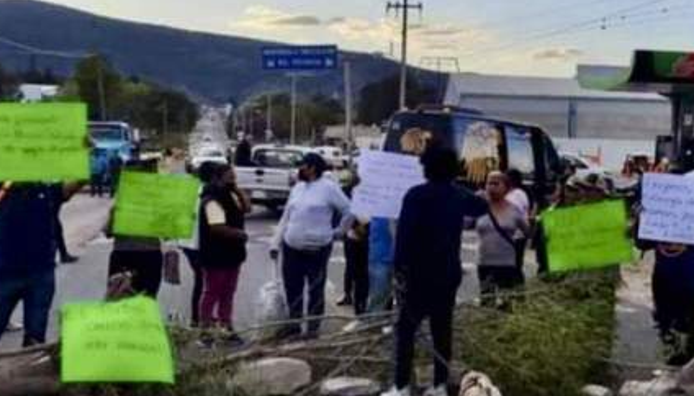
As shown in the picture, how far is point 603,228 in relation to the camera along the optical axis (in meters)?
8.65

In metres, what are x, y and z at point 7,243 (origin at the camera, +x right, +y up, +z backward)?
(-2.41, -0.32, -7.92)

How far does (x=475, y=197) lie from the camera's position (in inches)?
335

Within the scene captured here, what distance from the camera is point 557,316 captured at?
741cm

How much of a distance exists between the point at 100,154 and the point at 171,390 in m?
28.4

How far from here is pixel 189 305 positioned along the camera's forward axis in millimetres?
12428

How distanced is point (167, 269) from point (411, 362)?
2.83 meters

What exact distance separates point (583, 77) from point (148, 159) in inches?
1293

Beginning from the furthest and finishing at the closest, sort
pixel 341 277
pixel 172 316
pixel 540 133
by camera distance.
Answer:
pixel 540 133, pixel 341 277, pixel 172 316

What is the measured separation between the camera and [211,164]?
9.68m

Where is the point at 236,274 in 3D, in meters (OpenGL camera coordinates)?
(-0.94, -0.65, -9.51)

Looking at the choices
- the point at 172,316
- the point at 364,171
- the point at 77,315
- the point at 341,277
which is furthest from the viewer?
the point at 341,277

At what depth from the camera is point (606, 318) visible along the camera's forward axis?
27.1 feet

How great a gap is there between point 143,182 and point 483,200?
2.67 meters

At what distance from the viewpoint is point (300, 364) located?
777 cm

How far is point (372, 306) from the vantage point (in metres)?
9.60

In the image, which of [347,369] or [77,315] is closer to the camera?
[77,315]

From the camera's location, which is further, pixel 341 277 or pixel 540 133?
pixel 540 133

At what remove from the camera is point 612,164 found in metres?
69.4

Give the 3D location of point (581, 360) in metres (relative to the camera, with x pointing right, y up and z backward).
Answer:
(1.60, -1.11, -7.57)

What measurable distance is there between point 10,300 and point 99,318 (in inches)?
57.1

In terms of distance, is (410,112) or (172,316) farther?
(410,112)

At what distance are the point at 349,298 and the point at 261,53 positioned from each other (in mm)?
41244
